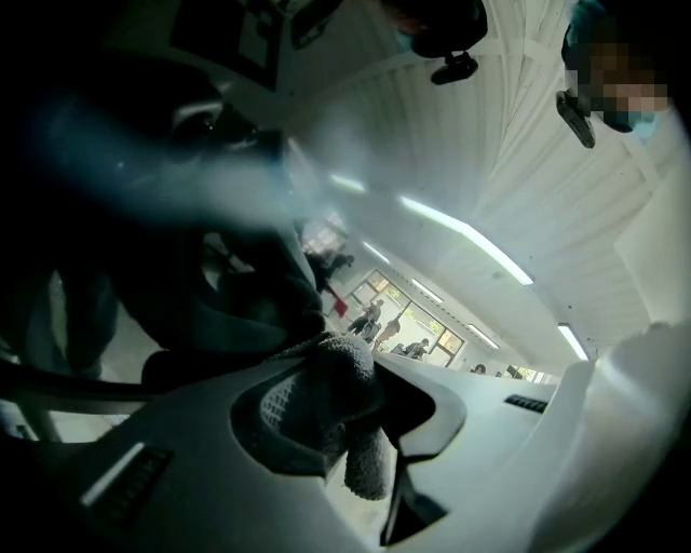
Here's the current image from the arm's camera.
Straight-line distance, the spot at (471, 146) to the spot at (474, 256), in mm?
About 1926 mm apart.

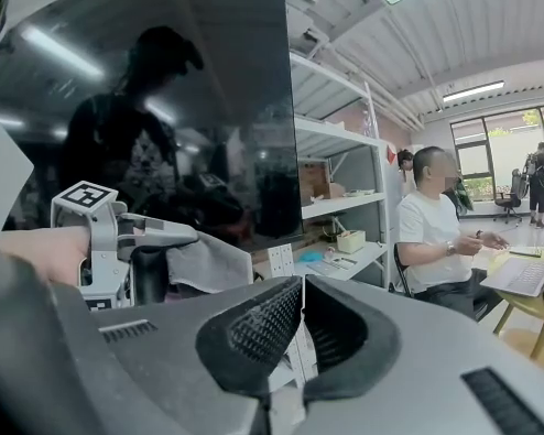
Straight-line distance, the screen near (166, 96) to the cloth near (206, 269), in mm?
About 295 mm apart.

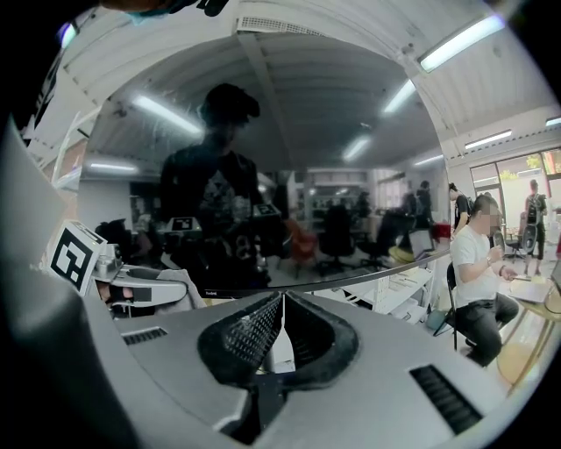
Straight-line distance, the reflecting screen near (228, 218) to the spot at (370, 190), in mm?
About 270 mm apart.

